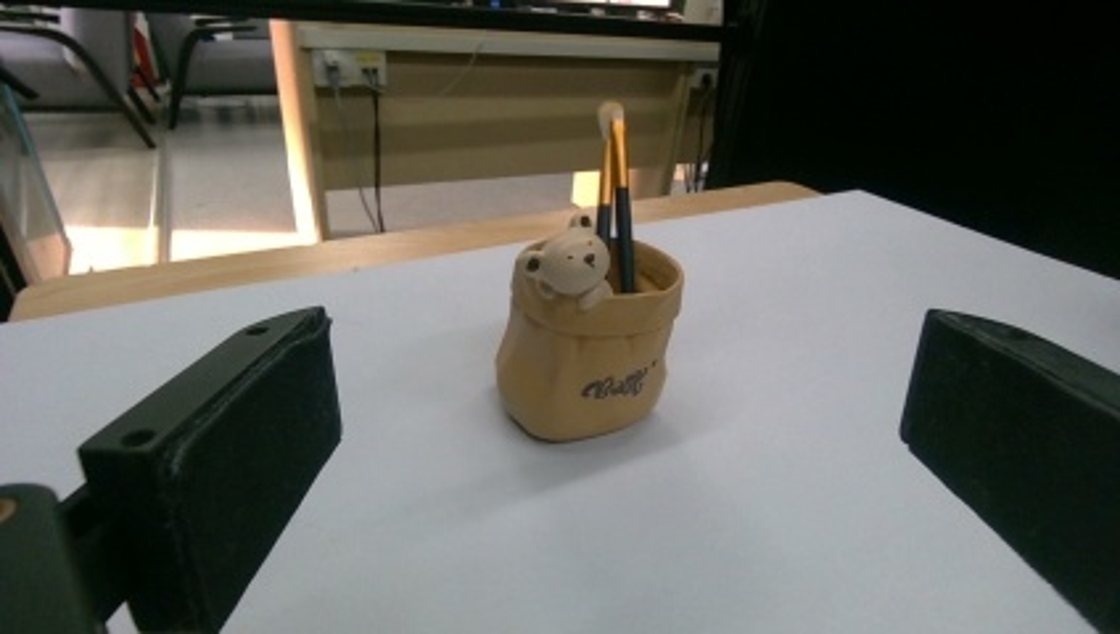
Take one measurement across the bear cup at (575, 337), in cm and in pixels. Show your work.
Actual span ≈ 7.3 cm
Endpoints: (508, 324), (664, 356)
Span in the image = √((664 − 508)² + (356 − 324)²) = 159 px
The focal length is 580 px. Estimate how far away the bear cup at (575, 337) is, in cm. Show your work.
Distance = focal length × actual span / span in the image = 580 × 7.3 / 159 = 26.6 cm
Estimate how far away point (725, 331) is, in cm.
37.4
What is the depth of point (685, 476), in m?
0.259
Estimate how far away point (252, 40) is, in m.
3.156
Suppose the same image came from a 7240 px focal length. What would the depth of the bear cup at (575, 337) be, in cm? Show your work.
Distance = focal length × actual span / span in the image = 7240 × 7.3 / 159 = 332.4 cm
